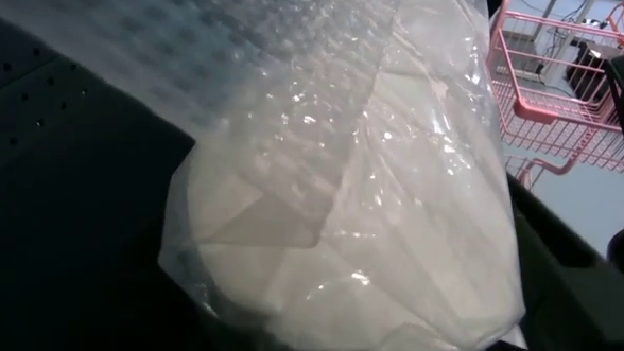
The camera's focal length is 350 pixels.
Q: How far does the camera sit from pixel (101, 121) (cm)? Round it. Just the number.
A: 31
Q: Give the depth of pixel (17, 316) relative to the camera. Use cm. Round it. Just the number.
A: 20
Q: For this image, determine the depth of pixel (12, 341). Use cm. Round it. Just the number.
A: 20
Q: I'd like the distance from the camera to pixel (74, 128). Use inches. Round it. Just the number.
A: 12
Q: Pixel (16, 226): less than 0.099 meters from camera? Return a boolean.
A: false
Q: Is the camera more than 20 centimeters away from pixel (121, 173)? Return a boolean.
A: true
